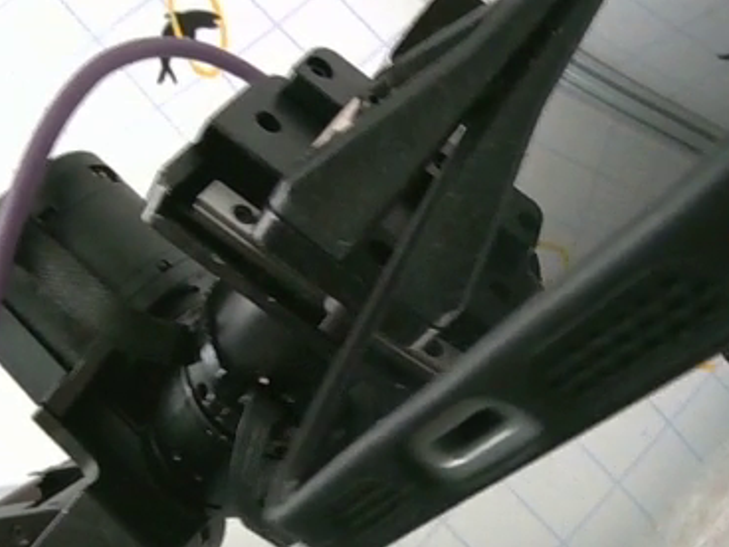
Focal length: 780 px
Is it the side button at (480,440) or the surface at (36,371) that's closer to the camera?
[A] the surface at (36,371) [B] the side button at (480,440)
B
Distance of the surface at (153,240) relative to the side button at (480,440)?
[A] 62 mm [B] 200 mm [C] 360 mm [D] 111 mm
B
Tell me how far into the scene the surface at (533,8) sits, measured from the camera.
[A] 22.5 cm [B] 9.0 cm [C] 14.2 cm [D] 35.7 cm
C
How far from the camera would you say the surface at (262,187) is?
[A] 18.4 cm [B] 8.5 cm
A
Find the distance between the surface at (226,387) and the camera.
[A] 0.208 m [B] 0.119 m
A
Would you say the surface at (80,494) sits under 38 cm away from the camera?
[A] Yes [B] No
A
